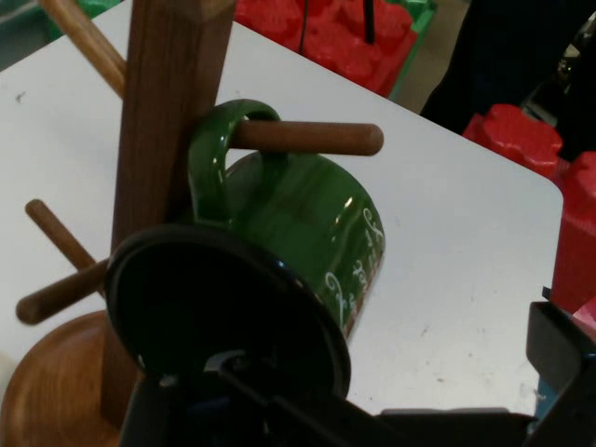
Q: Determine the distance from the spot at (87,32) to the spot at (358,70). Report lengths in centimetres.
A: 71.0 centimetres or so.
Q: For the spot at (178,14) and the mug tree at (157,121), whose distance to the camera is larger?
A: The mug tree at (157,121) sits farther back.
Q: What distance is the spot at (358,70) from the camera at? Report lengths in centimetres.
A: Depth: 84.8 centimetres.
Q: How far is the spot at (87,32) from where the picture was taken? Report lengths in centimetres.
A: 17.6 centimetres from the camera.
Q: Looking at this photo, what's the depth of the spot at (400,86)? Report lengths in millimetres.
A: Looks like 1216 millimetres.
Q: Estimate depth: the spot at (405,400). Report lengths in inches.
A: It's 17.7 inches away.
